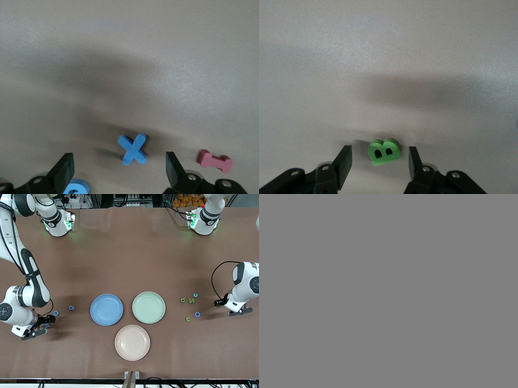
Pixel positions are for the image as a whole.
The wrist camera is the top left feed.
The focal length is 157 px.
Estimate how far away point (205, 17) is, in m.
0.15
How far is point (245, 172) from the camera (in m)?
0.17
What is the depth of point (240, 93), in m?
0.16
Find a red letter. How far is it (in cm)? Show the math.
Position in the image: (215, 160)
Opposite edges: (198, 156), (232, 166)
Span in the image = √((232 - 198)² + (166 - 156)²) = 35 px
True span ≈ 3.5 cm
Depth = focal length · true span / span in the image = 157 · 3.5 / 35 = 15.7 cm
